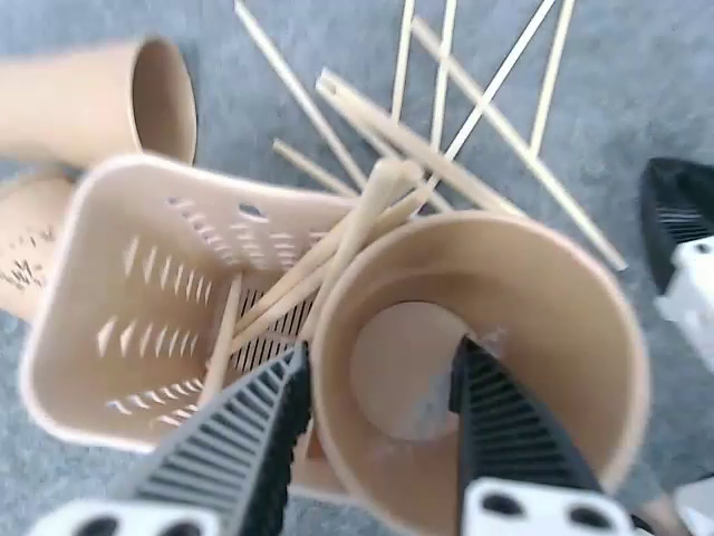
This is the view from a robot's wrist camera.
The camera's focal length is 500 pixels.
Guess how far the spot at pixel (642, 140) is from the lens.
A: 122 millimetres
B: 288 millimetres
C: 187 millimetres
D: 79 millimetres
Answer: B
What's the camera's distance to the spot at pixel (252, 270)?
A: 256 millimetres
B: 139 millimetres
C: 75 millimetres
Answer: A
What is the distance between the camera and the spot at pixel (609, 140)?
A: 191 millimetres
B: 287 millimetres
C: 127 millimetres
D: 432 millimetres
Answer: B
